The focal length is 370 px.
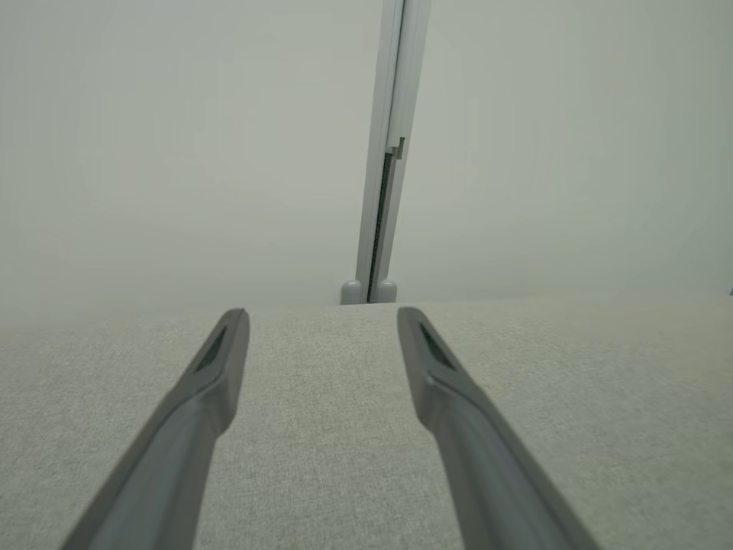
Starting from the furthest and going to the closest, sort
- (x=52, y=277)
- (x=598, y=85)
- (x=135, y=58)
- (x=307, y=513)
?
(x=598, y=85) → (x=52, y=277) → (x=135, y=58) → (x=307, y=513)

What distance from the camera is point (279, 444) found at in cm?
22.0

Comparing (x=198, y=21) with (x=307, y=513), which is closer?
(x=307, y=513)

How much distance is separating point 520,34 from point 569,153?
23.8 cm

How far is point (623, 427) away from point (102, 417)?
0.356 m

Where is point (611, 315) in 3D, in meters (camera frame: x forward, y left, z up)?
(0.452, -0.287, -0.047)

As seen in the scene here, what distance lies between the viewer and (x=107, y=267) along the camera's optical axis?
610 millimetres

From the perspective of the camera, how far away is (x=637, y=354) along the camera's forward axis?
1.201 feet

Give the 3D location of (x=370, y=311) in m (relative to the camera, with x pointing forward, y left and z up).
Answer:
(0.395, -0.006, -0.038)

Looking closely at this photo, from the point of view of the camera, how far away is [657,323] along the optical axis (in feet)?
1.455

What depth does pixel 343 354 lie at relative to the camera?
1.030ft

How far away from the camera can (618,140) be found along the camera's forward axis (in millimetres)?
753

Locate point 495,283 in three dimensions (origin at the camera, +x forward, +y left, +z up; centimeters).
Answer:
(83.4, -28.2, -1.8)

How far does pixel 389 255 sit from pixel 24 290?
0.662m

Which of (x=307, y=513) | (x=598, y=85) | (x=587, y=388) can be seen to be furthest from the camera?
(x=598, y=85)

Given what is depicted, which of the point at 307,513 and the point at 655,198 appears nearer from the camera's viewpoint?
the point at 307,513

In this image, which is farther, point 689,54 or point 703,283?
point 703,283

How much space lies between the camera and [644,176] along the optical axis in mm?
803

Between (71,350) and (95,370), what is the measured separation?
0.047 m

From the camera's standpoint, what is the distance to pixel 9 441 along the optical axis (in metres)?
0.198

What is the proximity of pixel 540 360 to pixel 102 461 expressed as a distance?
1.098 ft

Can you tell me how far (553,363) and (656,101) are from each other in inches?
26.95

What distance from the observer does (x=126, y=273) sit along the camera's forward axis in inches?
24.53
